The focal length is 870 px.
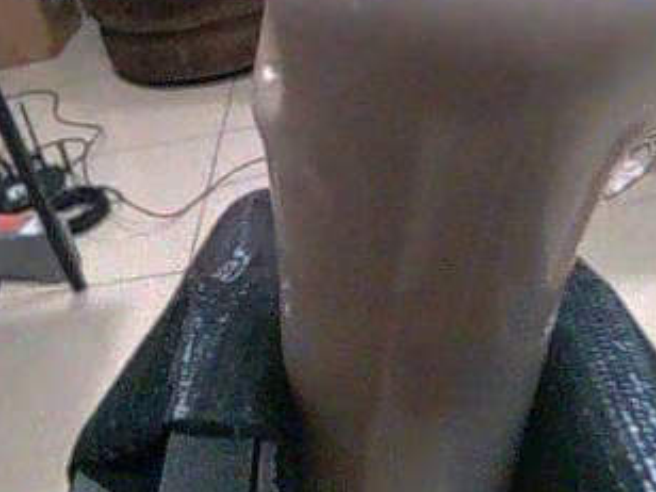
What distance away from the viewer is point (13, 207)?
1.630m

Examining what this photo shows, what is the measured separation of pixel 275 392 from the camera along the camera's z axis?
6.6cm

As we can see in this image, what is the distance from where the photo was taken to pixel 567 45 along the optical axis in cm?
5.7

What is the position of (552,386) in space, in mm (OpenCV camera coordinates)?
(18, 11, 71)

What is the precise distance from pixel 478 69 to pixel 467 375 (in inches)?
0.82

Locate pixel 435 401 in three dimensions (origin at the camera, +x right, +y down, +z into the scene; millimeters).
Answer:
(7, 11, 62)

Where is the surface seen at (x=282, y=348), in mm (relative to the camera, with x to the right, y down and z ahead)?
(-4, 8, 67)

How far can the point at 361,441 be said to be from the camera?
6.5cm

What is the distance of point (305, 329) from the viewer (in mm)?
61

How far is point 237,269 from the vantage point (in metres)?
0.075

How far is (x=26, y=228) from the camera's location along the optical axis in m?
1.409

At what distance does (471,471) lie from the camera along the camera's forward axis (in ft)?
0.226

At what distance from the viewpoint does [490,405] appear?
64mm
